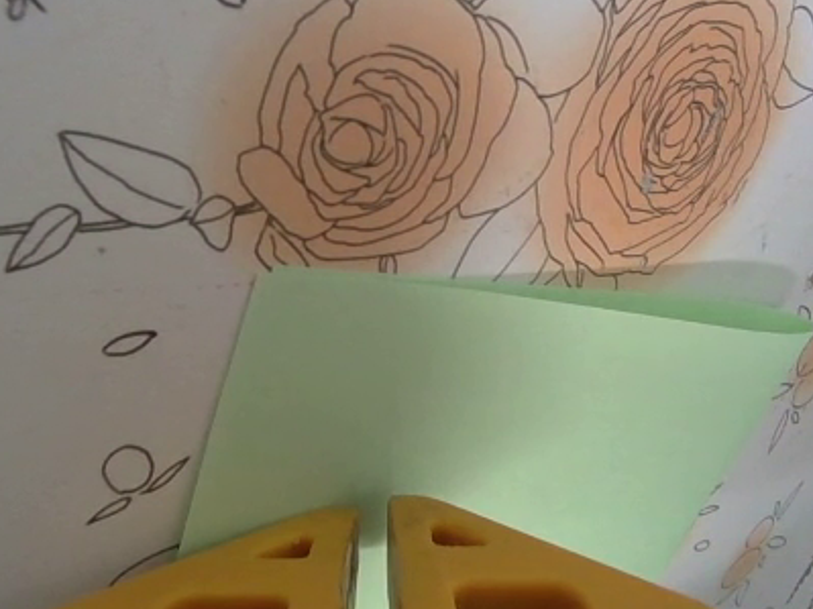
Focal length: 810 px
Would lining up on the paper at pixel (577, 418) mean heading right?
A) Yes
B) No
A) Yes
Compute the up-down displacement of the paper at pixel (577, 418) from the gripper's pointing axis in the gripper's frame.
Up 0.6 centimeters.
